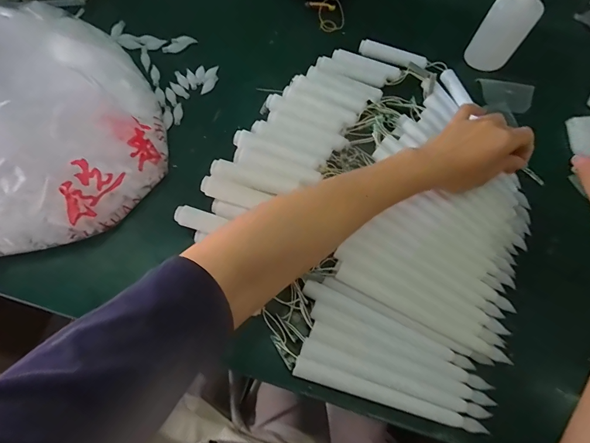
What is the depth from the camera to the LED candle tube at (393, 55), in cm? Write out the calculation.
Edges: (359, 45), (426, 65)
True size parallel to the image plane ≈ 9.1 cm
Apparent size = √((426 - 359)² + (65 - 45)²) = 70 px
Focal length ≈ 350 px
Depth = focal length · true size / apparent size = 350 · 9.1 / 70 = 45.5 cm
